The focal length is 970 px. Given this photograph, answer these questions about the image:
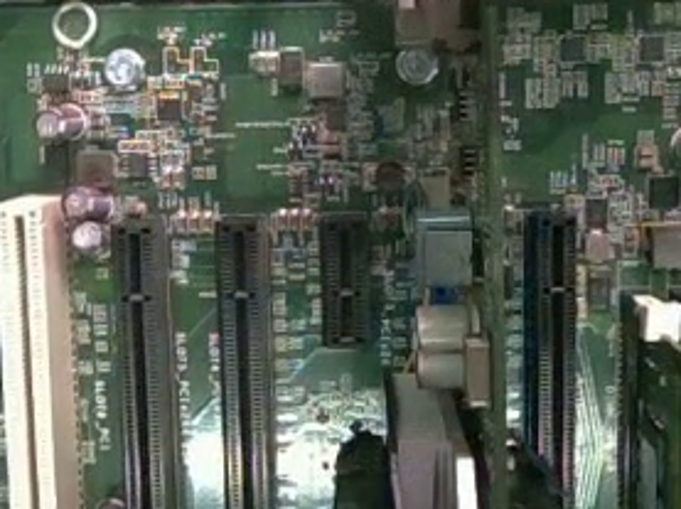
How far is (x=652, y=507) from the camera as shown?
195mm

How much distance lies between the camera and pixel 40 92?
19.5 cm

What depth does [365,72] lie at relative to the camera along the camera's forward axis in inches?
7.53

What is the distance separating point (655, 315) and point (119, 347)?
0.106 metres

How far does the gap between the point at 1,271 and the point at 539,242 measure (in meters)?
0.104

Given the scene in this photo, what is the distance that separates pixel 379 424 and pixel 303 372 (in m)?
0.019

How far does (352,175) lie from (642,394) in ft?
0.236

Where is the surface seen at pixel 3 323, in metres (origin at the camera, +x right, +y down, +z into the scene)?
(-0.064, 0.013, 0.191)

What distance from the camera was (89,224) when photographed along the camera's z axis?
190mm

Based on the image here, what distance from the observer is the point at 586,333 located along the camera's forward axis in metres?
0.197

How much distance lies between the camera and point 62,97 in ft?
0.641

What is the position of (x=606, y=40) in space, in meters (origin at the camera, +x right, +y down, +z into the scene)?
(0.053, -0.043, 0.187)

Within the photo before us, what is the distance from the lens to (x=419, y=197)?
193 millimetres

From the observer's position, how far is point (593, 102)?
0.622ft

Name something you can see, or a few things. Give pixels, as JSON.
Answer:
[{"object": "gpu", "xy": [438, 409]}]
